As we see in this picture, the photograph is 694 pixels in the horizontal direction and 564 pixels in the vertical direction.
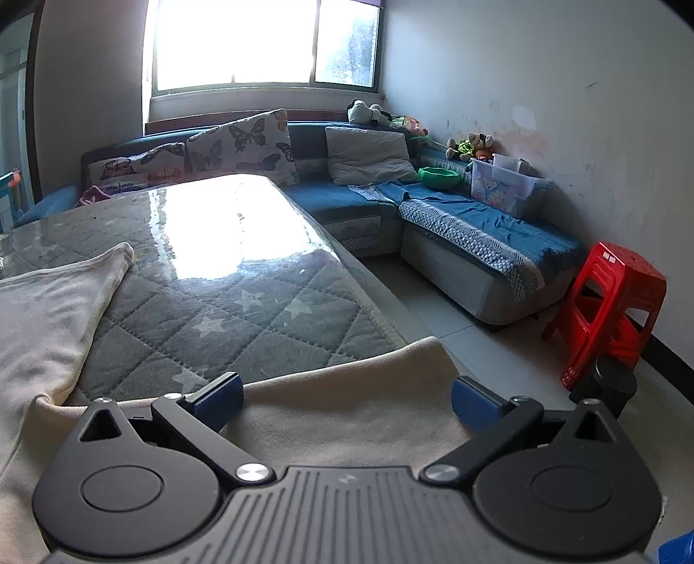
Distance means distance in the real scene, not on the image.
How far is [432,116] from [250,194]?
220.4 centimetres

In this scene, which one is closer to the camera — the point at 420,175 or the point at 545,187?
the point at 545,187

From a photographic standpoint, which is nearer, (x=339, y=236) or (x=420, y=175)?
(x=339, y=236)

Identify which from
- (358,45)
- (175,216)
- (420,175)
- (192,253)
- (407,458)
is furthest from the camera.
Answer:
(358,45)

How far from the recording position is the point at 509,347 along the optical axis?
1.219 metres

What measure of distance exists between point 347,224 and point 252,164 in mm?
664

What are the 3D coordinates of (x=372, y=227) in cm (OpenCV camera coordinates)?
(12.0, -37.1, 155.9)

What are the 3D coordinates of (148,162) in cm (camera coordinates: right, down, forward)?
(-106.0, -74.6, 134.6)

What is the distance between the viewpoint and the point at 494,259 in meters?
1.135

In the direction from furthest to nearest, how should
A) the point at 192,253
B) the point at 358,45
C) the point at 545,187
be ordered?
1. the point at 358,45
2. the point at 545,187
3. the point at 192,253

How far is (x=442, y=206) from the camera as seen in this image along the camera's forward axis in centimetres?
148.0

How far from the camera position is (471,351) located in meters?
1.189

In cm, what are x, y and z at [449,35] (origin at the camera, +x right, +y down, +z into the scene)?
(73.2, -193.5, 163.8)

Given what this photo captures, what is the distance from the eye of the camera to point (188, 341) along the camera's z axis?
0.588 feet

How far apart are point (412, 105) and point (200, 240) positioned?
8.370 ft

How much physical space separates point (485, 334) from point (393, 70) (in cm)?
239.3

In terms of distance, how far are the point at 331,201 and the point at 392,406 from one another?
145.8cm

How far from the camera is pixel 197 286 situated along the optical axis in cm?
23.0

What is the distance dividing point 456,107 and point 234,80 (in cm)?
173.9

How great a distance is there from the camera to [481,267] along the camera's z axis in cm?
120.4

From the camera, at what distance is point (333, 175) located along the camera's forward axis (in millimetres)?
1847

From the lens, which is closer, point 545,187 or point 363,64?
point 545,187

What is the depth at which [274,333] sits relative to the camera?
19.3 cm
